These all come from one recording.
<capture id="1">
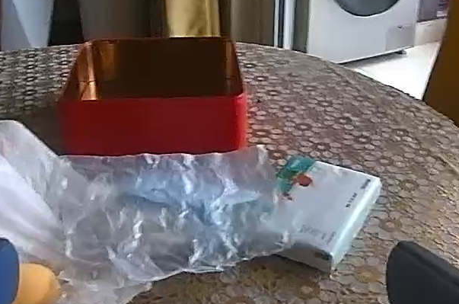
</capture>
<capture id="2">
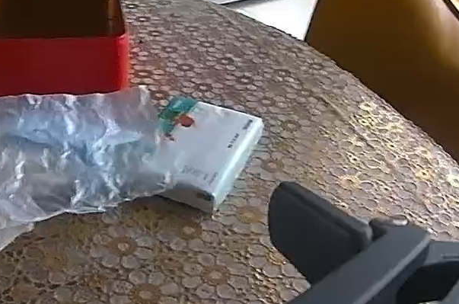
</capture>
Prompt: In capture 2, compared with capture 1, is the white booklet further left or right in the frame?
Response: Left

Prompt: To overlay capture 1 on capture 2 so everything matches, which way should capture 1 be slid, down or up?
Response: Up

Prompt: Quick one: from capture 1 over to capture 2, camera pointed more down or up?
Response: Down

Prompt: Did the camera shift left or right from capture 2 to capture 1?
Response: Left

